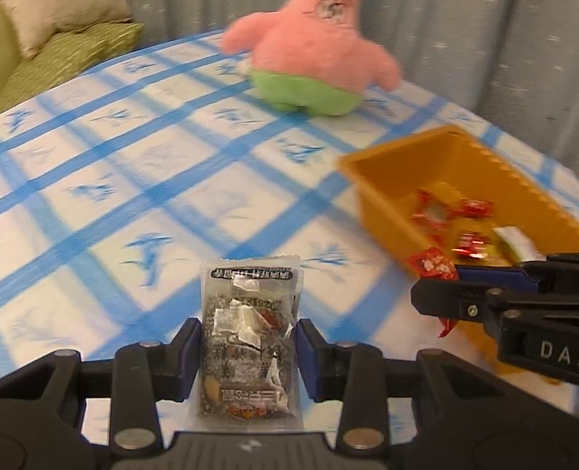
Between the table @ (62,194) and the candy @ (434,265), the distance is 14.7 inches.
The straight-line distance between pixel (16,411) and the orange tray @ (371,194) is 12.1 inches.
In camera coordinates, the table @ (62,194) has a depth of 14.7 inches.
